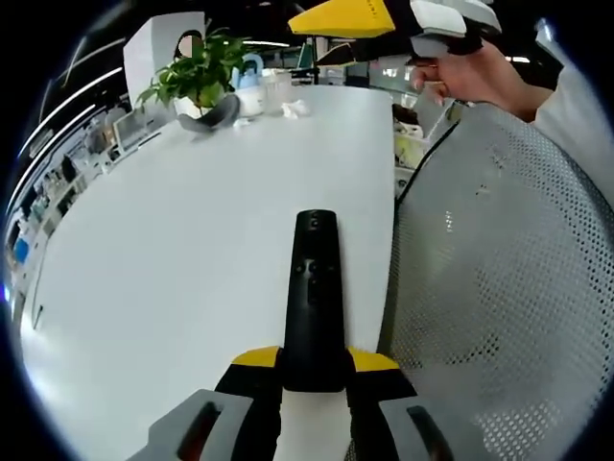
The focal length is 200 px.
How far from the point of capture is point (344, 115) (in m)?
0.453

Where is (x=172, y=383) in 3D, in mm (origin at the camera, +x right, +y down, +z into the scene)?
(-110, 103, 97)

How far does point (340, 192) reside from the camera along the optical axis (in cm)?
22.9

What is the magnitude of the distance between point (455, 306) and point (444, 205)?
0.090 meters

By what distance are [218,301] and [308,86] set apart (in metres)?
1.287

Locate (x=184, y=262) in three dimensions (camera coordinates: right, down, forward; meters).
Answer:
(-0.130, 0.015, 0.168)

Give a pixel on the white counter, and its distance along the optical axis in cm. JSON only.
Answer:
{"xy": [174, 230], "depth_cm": 19.5}

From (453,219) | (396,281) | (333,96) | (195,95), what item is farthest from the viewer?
(333,96)

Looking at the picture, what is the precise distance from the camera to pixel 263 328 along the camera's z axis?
0.133 meters

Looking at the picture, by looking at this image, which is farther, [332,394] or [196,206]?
[196,206]

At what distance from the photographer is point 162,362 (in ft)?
0.349

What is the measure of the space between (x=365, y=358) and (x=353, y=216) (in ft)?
0.475

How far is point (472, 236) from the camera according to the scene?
0.387 feet

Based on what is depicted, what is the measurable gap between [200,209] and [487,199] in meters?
0.289

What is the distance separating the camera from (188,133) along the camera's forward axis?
1.514 feet

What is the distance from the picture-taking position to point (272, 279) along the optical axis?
15.9 centimetres

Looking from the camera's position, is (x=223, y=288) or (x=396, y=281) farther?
(x=396, y=281)

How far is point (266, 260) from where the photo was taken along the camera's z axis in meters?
0.170
